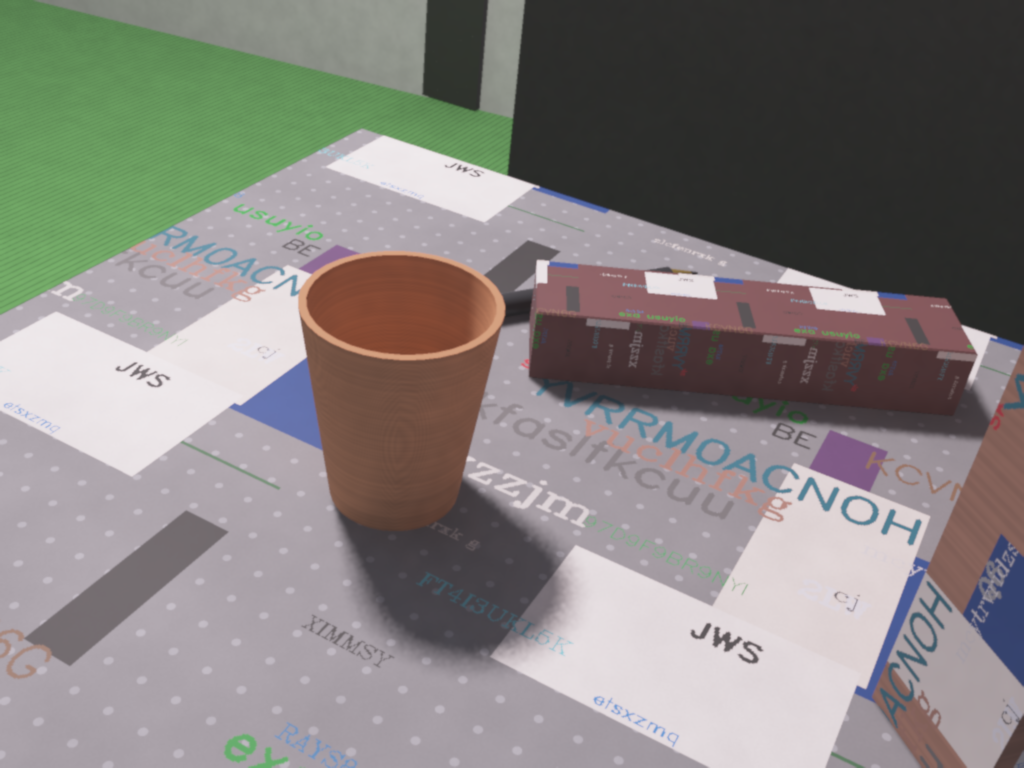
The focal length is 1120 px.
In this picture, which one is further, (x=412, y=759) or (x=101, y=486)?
(x=101, y=486)

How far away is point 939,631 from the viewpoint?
0.352 m

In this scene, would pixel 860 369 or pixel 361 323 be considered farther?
pixel 860 369

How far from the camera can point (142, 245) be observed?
1.956ft

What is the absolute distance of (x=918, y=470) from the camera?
19.69 inches

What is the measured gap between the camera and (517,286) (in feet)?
1.963

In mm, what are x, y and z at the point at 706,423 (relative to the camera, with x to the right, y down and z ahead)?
(89, 18, 514)

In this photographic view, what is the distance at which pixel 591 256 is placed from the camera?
2.078 ft

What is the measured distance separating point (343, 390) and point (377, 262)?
2.54 inches

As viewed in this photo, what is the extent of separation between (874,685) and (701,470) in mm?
122

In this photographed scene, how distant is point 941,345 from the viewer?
51.8 centimetres

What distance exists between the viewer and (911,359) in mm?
518

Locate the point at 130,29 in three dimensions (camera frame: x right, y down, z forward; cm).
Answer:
(-120.4, -111.9, 352.7)

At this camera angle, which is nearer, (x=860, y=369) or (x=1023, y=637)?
(x=1023, y=637)

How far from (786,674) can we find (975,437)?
0.193 meters

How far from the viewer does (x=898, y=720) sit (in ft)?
1.238

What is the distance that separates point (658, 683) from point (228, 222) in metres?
0.372

